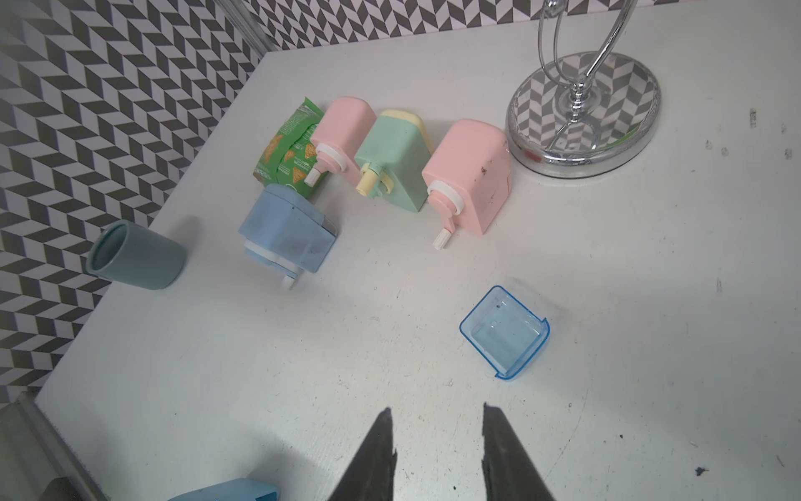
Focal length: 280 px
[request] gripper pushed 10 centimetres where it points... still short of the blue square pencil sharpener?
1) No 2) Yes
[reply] 2
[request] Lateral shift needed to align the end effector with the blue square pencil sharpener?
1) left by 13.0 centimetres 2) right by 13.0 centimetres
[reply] 1
